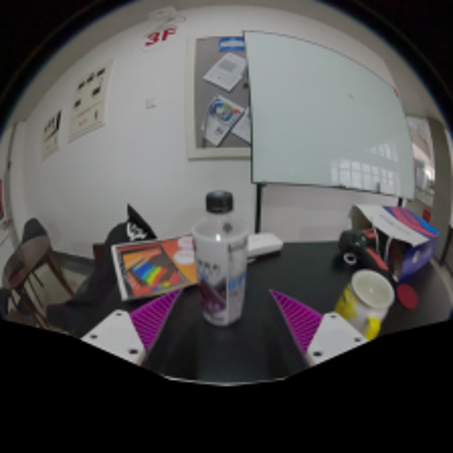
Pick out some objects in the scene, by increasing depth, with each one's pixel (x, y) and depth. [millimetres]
1. white plastic device: [116, 334]; 68 mm
2. white plastic device: [334, 336]; 69 mm
3. clear plastic bottle: [221, 239]; 178 mm
4. colorful picture book: [142, 269]; 345 mm
5. white plastic device: [263, 243]; 399 mm

